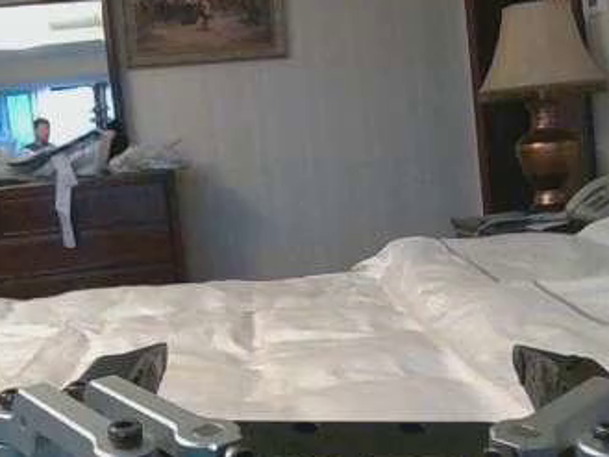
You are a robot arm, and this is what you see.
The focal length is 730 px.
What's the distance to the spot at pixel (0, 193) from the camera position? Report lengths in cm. 309.0 centimetres
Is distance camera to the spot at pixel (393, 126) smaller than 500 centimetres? yes
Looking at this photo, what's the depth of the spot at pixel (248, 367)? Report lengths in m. 1.057 metres
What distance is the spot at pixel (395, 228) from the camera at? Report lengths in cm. 381.8 centimetres
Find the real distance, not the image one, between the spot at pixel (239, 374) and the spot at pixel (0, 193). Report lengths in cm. 241.5 centimetres
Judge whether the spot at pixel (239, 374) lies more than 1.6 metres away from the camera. no
